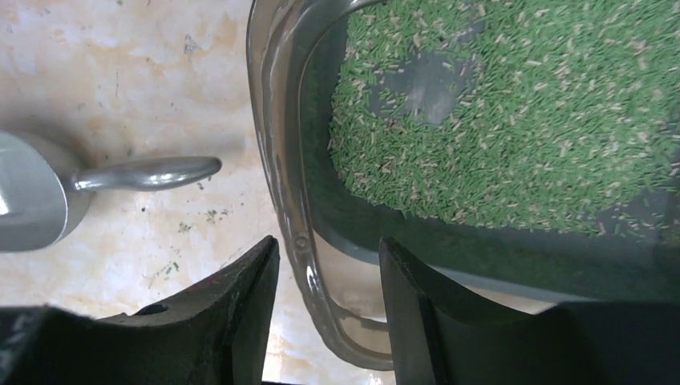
Q1. Quick one: is the grey plastic scoop leftward of the tool tip? Write 1 for yes and 0 for no.
A1. 1

Q2. if the hand moves 200 mm straight ahead, does it still fall short of the grey plastic scoop
Write 1 for yes and 0 for no.
A2. 0

